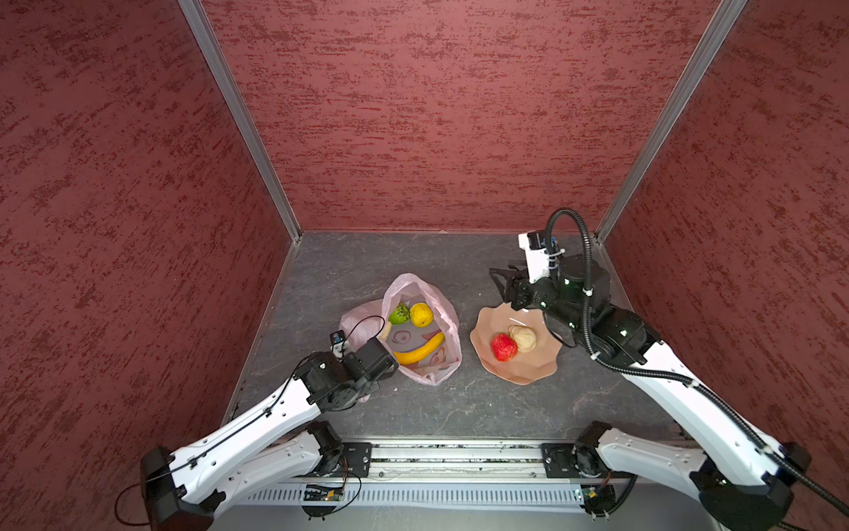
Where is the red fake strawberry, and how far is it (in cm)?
(503, 348), 86.9 cm
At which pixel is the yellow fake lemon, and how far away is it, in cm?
(420, 313), 94.0 cm
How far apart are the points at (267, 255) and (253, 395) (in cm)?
45.4
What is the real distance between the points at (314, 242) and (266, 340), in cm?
40.5
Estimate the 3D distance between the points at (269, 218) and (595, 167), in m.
1.10
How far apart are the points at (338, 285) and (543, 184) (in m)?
0.78
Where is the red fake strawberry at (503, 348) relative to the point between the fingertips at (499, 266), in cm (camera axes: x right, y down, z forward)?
5.3, 22.3, 20.0
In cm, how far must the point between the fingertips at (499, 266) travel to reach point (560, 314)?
17.5
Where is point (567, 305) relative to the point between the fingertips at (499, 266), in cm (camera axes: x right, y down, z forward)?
8.3, 6.3, -14.7
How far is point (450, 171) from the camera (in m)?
1.05
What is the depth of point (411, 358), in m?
0.90
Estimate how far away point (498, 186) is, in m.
1.10
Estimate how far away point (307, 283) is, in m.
1.09
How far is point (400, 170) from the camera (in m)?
1.05
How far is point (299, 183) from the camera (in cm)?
110.5
